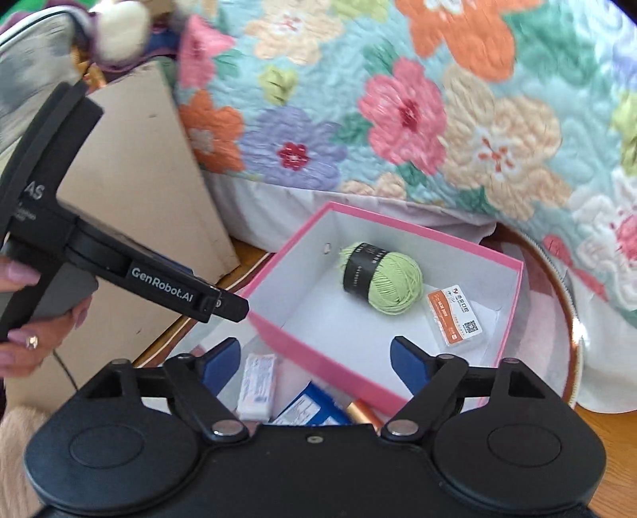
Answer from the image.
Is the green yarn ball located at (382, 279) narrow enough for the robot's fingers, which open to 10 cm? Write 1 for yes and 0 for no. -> 1
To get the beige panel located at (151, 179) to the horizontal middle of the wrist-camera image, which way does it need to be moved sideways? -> right
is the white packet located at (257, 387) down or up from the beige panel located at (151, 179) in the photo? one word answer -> down
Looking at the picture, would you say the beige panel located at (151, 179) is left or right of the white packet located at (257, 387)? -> left
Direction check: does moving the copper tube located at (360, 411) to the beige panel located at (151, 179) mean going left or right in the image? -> left
